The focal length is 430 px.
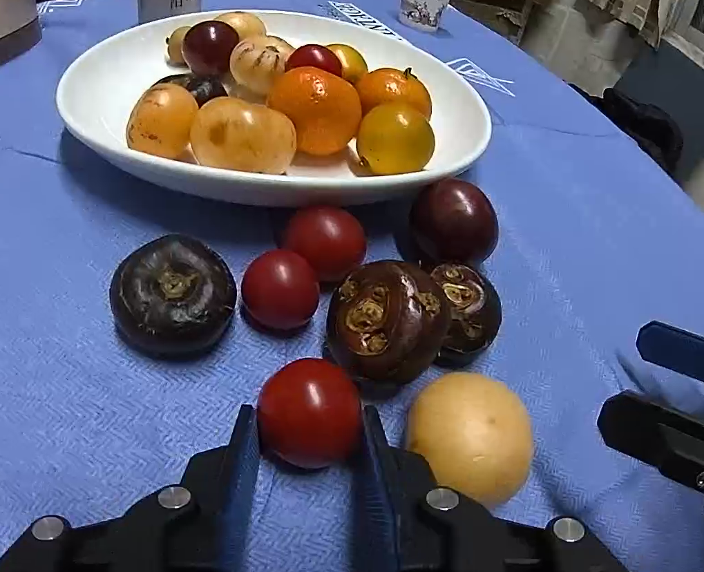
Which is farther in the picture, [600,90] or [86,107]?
[600,90]

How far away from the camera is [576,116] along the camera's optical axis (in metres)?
0.388

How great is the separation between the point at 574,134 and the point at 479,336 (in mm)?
312

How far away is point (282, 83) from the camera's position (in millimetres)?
184

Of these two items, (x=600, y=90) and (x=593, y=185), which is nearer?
(x=593, y=185)

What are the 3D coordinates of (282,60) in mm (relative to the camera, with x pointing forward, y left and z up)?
(225, 38, 135)

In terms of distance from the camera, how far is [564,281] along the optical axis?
0.672 ft

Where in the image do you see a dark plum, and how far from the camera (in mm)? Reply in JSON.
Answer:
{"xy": [454, 221], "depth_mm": 165}

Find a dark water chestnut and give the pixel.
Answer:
[387,321]

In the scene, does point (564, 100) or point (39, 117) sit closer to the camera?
point (39, 117)

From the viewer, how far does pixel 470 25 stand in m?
0.547

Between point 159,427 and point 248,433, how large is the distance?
0.036 m

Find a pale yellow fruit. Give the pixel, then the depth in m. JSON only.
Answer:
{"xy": [470, 435], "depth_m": 0.103}

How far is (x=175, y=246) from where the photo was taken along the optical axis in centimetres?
13.8

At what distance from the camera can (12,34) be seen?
0.889ft

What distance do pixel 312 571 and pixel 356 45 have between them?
13.71 inches

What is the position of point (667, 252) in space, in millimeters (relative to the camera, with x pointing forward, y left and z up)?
(261, -245, 30)

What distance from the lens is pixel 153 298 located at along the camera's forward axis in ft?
0.407

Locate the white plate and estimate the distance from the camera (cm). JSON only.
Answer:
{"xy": [101, 110], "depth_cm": 19.7}

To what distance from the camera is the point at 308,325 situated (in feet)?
0.507

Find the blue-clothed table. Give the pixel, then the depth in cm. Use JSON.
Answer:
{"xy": [32, 394], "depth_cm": 11.0}

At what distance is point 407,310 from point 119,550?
0.100 metres
